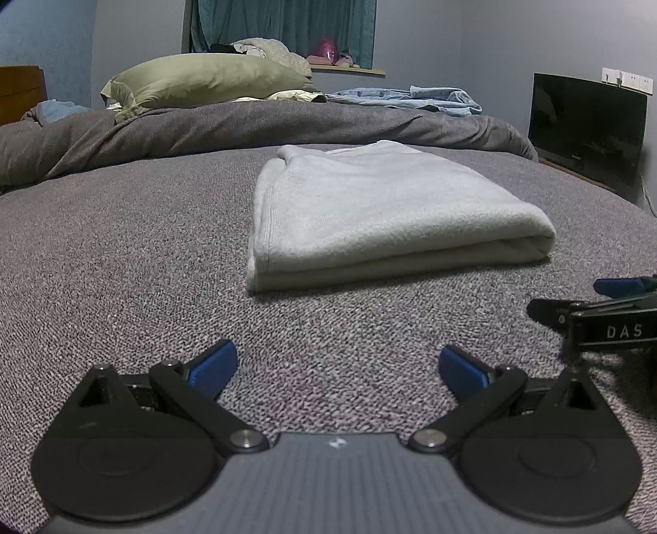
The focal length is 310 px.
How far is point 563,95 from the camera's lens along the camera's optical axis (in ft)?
3.700

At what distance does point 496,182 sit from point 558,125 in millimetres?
1395

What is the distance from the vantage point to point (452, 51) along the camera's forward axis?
211.3 cm

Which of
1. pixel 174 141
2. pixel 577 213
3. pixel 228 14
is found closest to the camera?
pixel 577 213

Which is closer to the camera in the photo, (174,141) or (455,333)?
(455,333)

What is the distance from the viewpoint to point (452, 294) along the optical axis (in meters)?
0.190

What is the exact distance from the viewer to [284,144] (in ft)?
2.179

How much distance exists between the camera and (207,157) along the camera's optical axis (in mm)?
565

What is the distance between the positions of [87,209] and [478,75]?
2750 millimetres

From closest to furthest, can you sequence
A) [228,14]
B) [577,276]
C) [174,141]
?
1. [577,276]
2. [174,141]
3. [228,14]

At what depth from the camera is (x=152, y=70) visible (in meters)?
0.661

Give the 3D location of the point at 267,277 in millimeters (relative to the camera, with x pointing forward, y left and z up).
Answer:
(182, 36, -6)

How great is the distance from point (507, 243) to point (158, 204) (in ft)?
1.209

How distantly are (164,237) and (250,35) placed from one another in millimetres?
2778

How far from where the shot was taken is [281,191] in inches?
9.11

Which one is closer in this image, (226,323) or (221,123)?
(226,323)

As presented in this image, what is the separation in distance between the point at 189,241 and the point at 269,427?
7.37 inches

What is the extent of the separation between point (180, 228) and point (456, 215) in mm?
238

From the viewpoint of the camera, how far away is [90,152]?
54.6 centimetres

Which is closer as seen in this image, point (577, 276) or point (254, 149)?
point (577, 276)

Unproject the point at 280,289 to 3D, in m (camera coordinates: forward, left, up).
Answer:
(0.190, 0.030, -0.014)

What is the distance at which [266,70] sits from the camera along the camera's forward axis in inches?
33.97

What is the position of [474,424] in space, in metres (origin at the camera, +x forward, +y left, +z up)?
(0.063, -0.036, -0.039)
